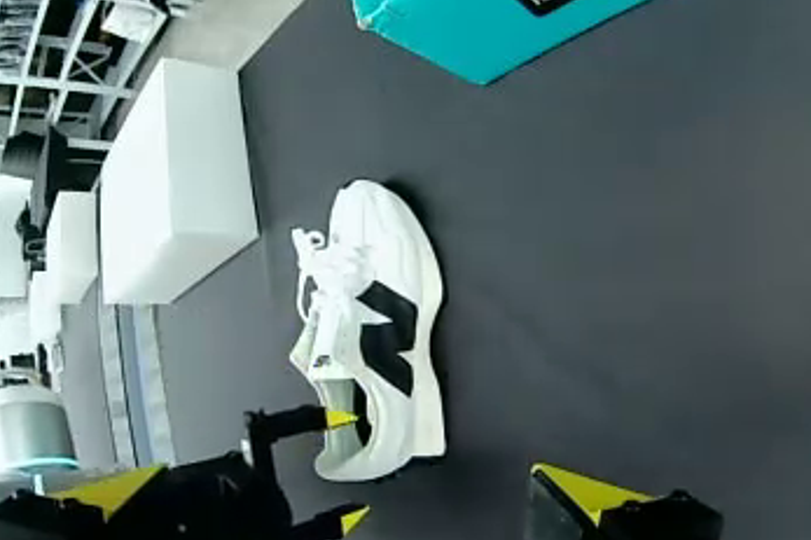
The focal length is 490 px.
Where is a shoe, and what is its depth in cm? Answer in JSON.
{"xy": [368, 279], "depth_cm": 45.1}
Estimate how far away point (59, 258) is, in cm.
147.6
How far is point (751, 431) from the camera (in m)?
0.25
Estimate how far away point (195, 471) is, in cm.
34.3
